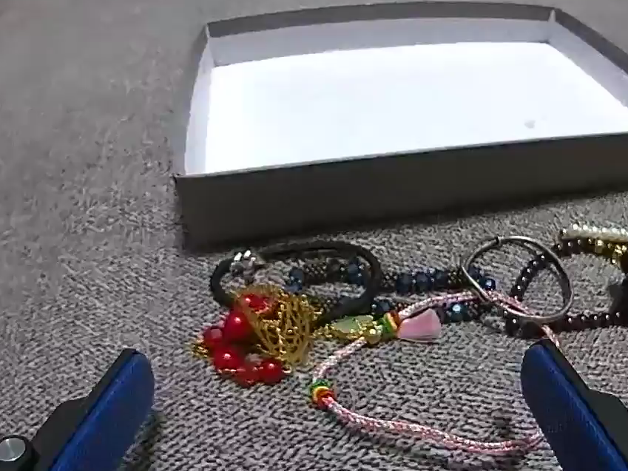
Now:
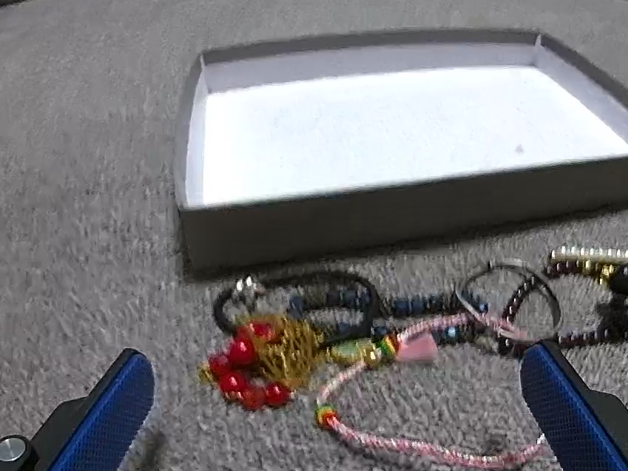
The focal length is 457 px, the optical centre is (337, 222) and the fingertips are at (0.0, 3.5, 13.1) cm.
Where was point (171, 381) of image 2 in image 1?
[165, 355]
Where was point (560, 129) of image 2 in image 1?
[572, 104]
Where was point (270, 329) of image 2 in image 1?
[267, 303]
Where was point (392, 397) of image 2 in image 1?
[392, 376]
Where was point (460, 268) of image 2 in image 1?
[467, 242]
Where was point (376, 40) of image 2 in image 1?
[387, 13]
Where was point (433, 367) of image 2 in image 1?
[436, 345]
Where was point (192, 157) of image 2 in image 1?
[194, 128]
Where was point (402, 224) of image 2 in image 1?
[406, 196]
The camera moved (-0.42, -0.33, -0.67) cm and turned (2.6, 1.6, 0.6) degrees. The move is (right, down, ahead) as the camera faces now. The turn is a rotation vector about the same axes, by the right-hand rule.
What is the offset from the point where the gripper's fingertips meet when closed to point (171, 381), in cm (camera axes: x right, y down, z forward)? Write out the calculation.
Match in image 1: (165, 355)
Lens distortion: large, but it mostly cancels out here
Corrected for the turn = (165, 355) rotated by (-2.6, -1.6, -0.6) degrees = (149, 381)
Disparity in x = 149 − 171 = -22 px
Pixels from centre = 149 − 337 = -188 px
Depth = (focal length × move right − pixels from centre × move ahead) / disparity = (457 × (-0.42) − (-188) × (-0.67)) / (-22) = (-191.94 − 125.96) / (-22) = -317.9 / (-22) = 14.4 cm
Right of the camera ≈ -5.8 cm
Down from the camera ≈ 5.5 cm
Offset = (right, down, depth) − fingertips = (-5.8, 5.5, 14.4) − (0.0, 3.5, 13.1) = (-5.8, 2.0, 1.3) cm
Would closing now pinch that exact spot? no
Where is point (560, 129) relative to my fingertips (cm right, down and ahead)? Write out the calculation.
Match in image 1: (572, 104)
Lens distortion: too large to triangulate
Depth ≈ 28.8 cm
Right of the camera ≈ 15.6 cm
Down from the camera ≈ -6.6 cm
Offset = (right, down, depth) − fingertips = (15.6, -6.6, 28.8) − (0.0, 3.5, 13.1) = (15.6, -10.1, 15.7) cm
Would closing now pinch that exact spot? no
